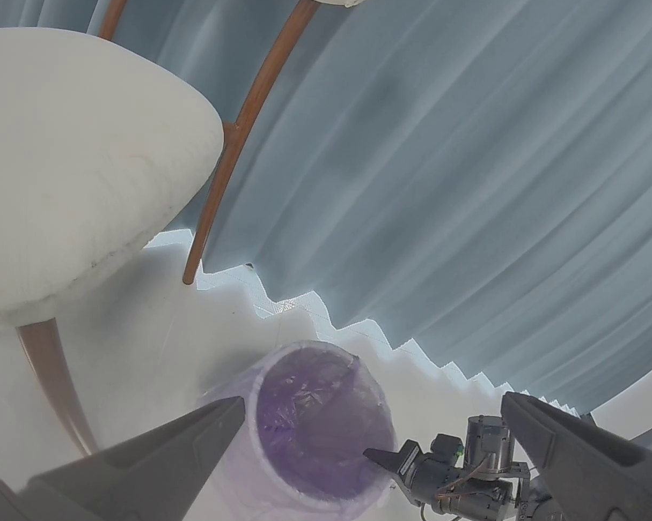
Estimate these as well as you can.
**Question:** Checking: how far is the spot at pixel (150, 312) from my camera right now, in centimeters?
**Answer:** 54.6 cm.

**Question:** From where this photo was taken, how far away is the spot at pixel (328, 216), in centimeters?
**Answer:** 55.2 cm.

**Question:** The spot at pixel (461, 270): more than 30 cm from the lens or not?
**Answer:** Yes.

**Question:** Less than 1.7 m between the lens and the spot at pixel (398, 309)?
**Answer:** Yes.

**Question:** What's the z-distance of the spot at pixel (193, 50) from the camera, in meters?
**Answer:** 0.377 m.

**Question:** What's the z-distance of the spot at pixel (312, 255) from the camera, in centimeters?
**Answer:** 60.6 cm.

